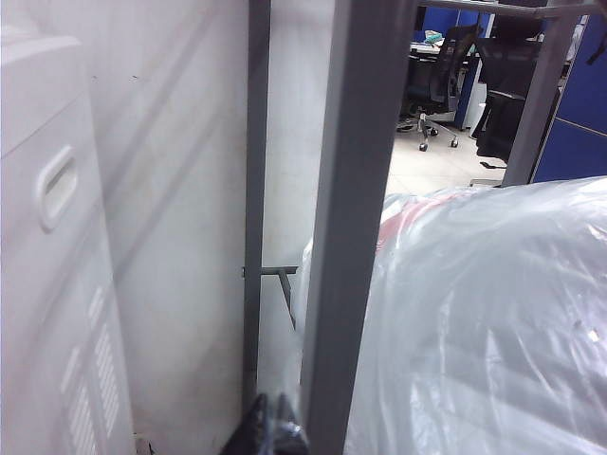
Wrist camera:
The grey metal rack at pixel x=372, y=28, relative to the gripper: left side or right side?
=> Right
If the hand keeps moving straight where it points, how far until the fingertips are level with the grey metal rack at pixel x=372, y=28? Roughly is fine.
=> 7 cm
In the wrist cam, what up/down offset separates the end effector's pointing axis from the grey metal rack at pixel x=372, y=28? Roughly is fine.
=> Up: 7 cm
